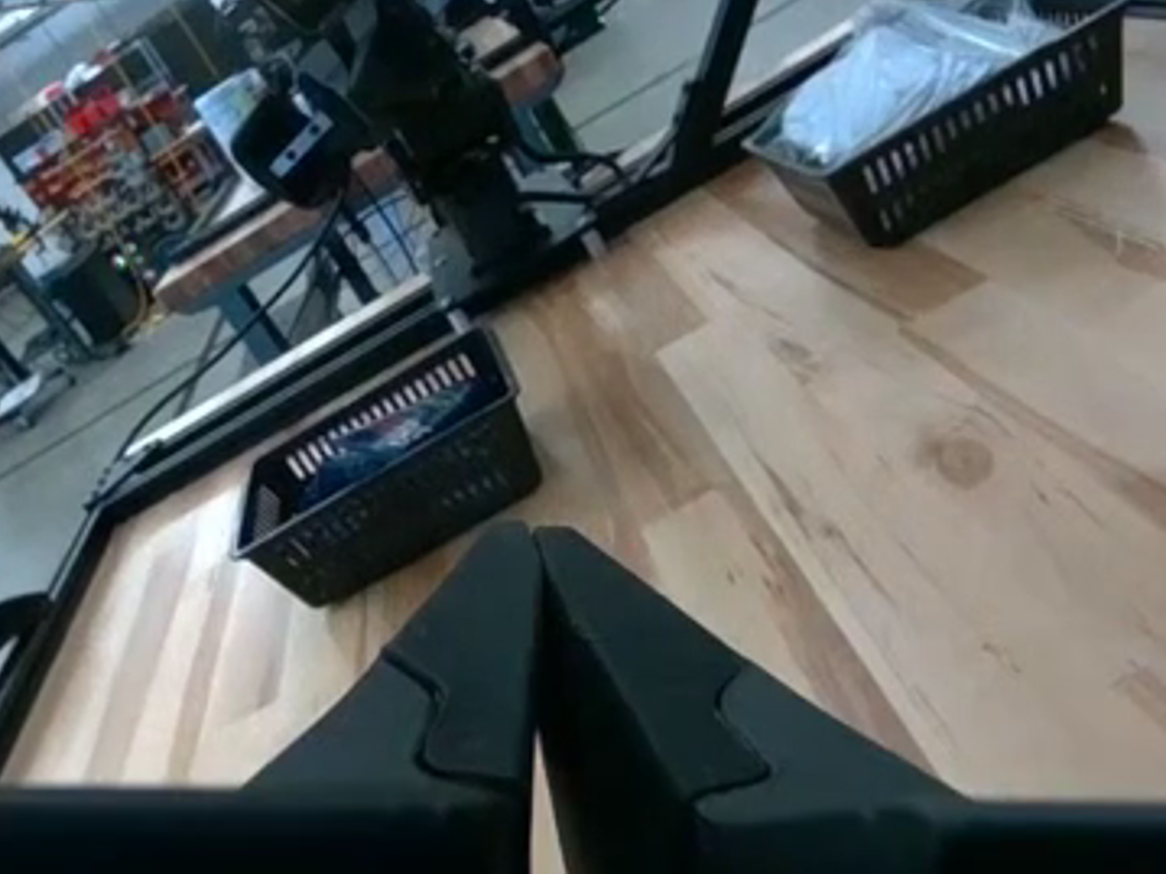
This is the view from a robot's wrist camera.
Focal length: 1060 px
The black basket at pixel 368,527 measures 14.1 cm across.
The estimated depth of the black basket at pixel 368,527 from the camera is 49.2 cm.
